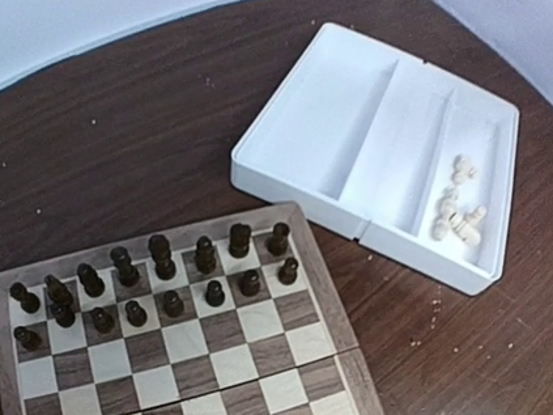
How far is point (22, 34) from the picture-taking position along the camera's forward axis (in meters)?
0.472

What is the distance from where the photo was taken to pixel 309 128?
0.482 metres

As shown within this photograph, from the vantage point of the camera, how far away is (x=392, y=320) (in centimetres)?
37.7

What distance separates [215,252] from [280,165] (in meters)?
0.145

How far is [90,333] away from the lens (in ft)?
1.031

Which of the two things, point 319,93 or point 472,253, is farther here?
point 319,93

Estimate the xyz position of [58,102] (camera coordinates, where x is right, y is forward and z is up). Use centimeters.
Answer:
(-25.8, 47.4, 13.0)

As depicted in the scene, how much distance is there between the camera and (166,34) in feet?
1.832

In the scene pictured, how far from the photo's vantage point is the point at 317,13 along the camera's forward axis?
2.043 ft

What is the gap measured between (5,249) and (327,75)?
0.417 metres

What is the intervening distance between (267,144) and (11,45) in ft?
1.175

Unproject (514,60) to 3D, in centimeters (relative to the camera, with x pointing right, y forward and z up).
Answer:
(42.1, 68.5, 27.1)

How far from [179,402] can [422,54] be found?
1.840 ft

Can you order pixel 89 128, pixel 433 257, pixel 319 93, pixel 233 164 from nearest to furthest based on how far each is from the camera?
1. pixel 433 257
2. pixel 233 164
3. pixel 89 128
4. pixel 319 93

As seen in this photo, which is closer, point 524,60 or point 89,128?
point 89,128

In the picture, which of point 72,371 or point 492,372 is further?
point 492,372

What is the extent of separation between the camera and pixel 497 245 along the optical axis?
389mm

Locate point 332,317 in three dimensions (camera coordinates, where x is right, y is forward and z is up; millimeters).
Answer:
(46, 346, -88)

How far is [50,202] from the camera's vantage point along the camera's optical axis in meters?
0.401

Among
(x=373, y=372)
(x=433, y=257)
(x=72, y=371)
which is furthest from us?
(x=433, y=257)

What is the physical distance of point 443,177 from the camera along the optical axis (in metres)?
0.471

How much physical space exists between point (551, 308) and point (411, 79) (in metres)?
0.332

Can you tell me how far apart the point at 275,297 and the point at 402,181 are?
20.3 centimetres
